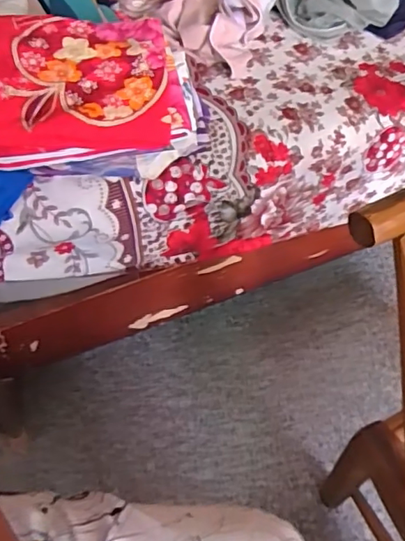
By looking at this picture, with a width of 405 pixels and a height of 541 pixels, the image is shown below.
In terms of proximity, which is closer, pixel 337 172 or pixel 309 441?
pixel 337 172

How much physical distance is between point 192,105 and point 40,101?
6.90 inches

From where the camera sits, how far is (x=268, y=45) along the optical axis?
0.761 metres

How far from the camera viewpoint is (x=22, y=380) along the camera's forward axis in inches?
37.84

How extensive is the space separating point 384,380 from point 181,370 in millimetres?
370

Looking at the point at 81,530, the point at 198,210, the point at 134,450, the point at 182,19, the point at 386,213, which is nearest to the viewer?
the point at 386,213

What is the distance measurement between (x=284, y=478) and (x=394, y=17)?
76.5 centimetres

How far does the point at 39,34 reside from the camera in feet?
1.795

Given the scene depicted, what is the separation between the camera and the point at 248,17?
0.722 m

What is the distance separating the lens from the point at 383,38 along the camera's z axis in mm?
783

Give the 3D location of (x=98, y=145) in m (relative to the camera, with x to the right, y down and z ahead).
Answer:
(-0.107, -0.131, 0.536)

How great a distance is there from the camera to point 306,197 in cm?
74.3

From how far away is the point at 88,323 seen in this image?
2.555 ft

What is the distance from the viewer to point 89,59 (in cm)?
54.9

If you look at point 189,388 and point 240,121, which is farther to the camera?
point 189,388

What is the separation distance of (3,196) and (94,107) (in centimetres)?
13.1

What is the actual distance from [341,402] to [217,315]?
10.78 inches

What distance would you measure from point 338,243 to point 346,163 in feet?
0.712

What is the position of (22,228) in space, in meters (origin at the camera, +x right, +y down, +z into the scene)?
(-0.192, -0.048, 0.571)

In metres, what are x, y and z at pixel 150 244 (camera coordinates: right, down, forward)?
(-0.065, -0.036, 0.672)

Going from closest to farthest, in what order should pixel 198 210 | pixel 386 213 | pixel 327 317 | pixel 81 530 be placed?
pixel 386 213 < pixel 81 530 < pixel 198 210 < pixel 327 317

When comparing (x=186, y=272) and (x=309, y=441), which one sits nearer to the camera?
(x=186, y=272)

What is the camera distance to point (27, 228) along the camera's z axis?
1.886 ft
